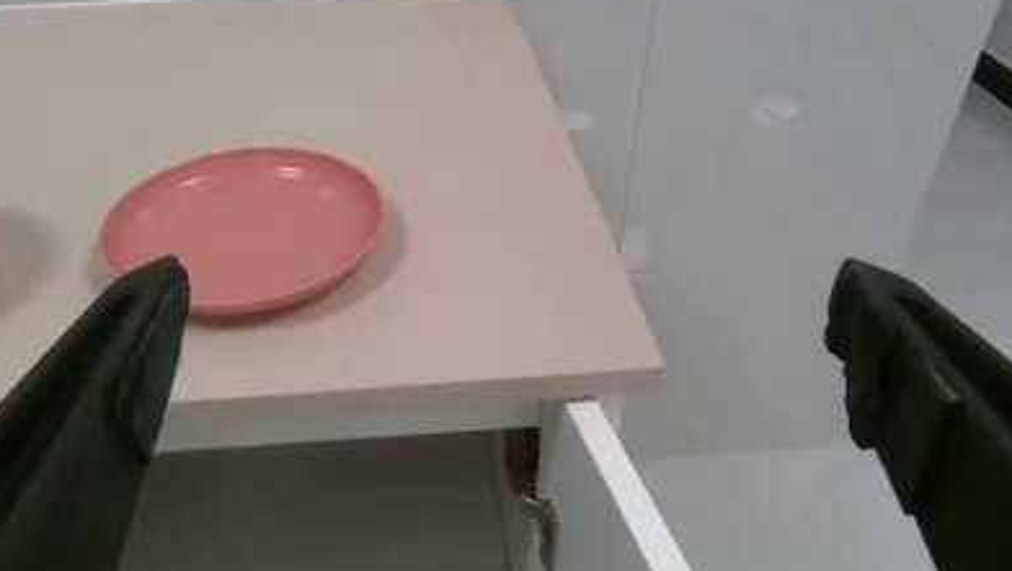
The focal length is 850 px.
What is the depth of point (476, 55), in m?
0.71
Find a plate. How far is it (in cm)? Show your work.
Position in the image: (262, 213)
Edges: (101, 240), (382, 222)
Apparent size = √((382 - 101)² + (240 - 222)²) = 282 px
True size ≈ 16.5 cm
Depth = focal length · true size / apparent size = 850 · 16.5 / 282 = 49.7 cm
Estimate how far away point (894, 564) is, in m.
1.15
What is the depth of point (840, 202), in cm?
113.2
